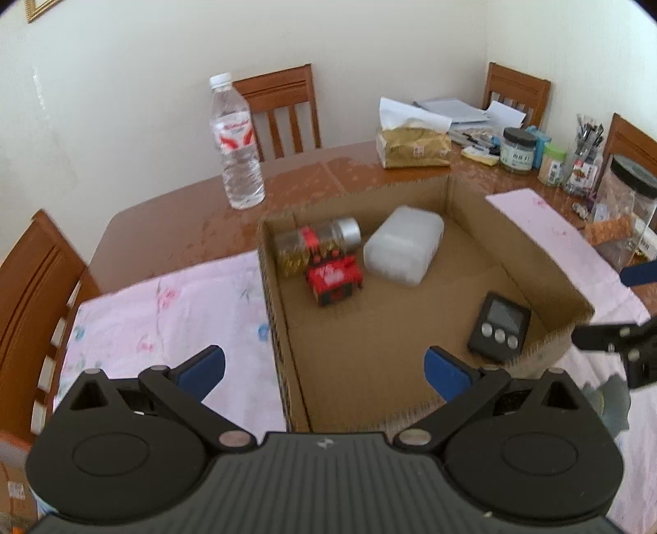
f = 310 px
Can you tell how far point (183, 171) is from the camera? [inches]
44.9

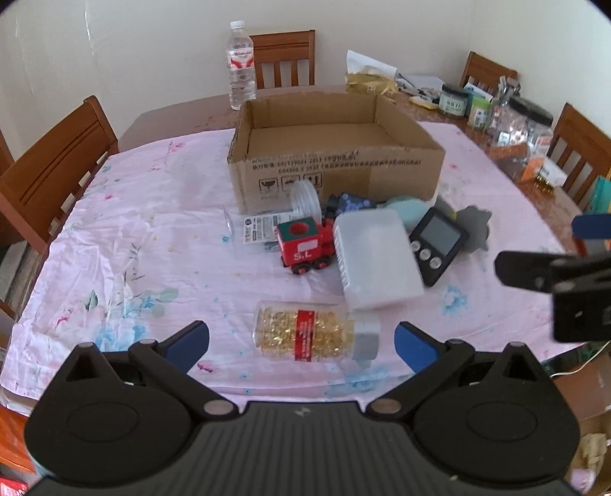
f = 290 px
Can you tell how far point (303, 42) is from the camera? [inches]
41.5

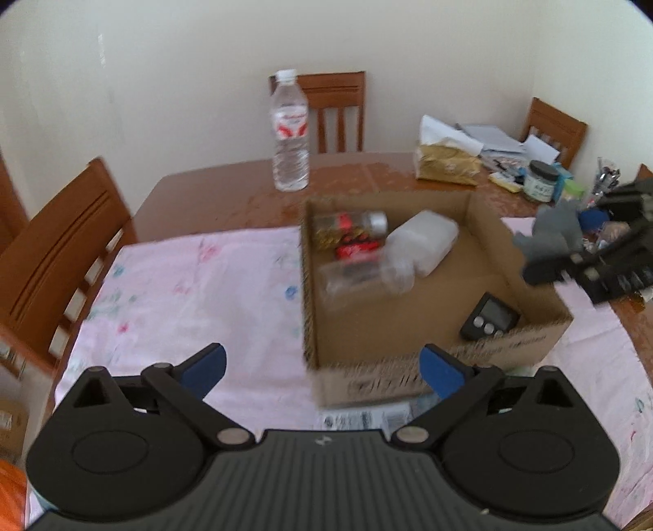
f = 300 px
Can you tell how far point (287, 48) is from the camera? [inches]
38.1

